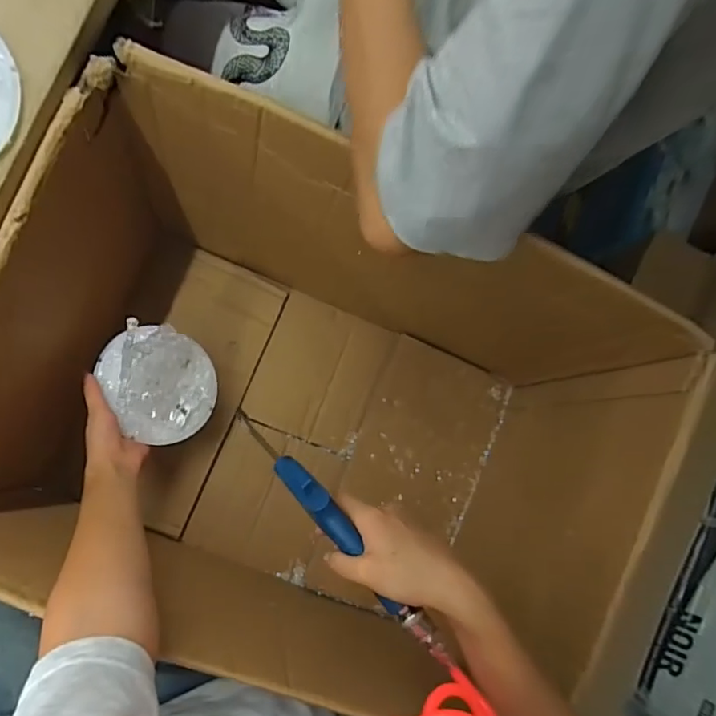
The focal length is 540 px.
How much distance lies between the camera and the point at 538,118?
0.325 meters

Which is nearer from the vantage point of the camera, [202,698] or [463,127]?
[463,127]

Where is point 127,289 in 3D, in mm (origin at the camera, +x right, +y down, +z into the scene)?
(-292, -80, 660)

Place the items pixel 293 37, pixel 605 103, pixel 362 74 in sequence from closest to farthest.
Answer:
pixel 605 103 < pixel 362 74 < pixel 293 37

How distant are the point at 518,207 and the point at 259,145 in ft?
0.764

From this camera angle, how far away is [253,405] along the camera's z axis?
2.325 feet

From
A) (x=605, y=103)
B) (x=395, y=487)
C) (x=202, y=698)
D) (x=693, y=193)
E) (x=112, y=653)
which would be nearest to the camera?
(x=112, y=653)

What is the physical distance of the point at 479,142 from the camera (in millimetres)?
329

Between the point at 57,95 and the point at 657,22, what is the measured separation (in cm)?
37.9

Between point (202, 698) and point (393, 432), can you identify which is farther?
point (393, 432)

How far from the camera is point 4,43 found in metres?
0.400

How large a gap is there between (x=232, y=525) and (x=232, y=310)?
28.6 centimetres

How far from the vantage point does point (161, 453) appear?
651 millimetres

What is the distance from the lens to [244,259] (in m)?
0.735

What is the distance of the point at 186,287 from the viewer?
2.277 feet

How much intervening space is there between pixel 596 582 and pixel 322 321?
45.4cm

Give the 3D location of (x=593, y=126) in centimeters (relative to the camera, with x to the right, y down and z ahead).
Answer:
(12.8, -12.5, 34.9)

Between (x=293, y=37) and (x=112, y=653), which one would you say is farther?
(x=293, y=37)

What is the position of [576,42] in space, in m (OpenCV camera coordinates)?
(0.100, -0.147, 0.305)

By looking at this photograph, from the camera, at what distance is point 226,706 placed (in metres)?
0.414

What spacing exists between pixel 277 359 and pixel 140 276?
0.202 meters

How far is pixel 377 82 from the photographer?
38.3 cm
